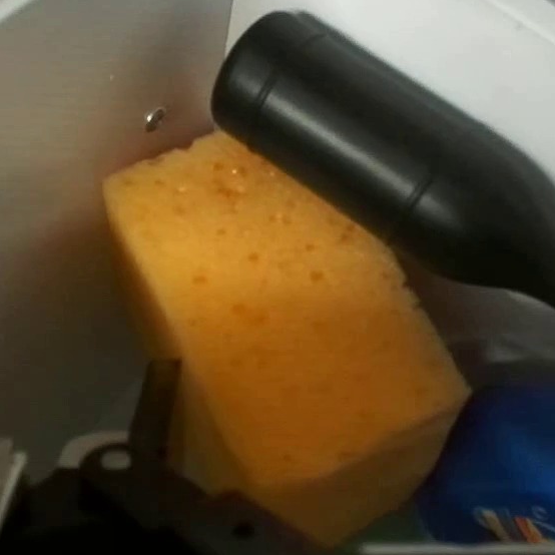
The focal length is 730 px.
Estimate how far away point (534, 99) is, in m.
0.159
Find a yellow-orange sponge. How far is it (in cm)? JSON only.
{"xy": [285, 311], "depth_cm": 17.0}
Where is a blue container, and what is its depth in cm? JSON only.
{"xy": [534, 461], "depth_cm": 16.5}
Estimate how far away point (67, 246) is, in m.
0.191
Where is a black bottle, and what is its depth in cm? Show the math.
Location: (415, 170)
Endpoints: (407, 253), (490, 129)
Size in pixels = √((490 - 407)² + (253 - 129)²) = 149 px
Real size ≈ 3.3 cm
Distance = focal length · real size / size in pixels = 730 · 3.3 / 149 = 16.2 cm
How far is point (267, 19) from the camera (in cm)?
17.4
